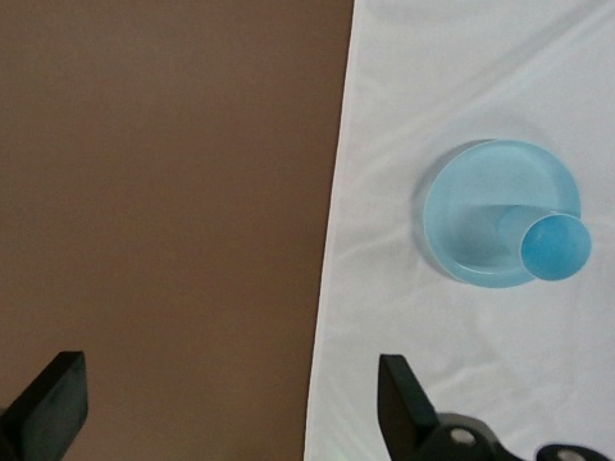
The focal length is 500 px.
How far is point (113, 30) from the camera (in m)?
0.605
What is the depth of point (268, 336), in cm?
66.5
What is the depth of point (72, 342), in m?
0.689
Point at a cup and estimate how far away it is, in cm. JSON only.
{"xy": [550, 241], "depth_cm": 55.7}
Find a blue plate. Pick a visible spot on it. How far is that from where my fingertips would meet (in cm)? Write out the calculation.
Where the fingertips would meet: pixel (231, 382), depth ≈ 16.4 cm
Blue plate: pixel (493, 176), depth ≈ 59.8 cm
Ahead = object depth − fingertip depth = 59.8 − 16.4 = 43.4 cm
Right of the fingertips ≈ 29.0 cm
Down from the fingertips ≈ -8.5 cm
Distance = √(ahead² + right² + down²) = √(43.4² + 29.0² + (-8.5)²) = 52.9 cm
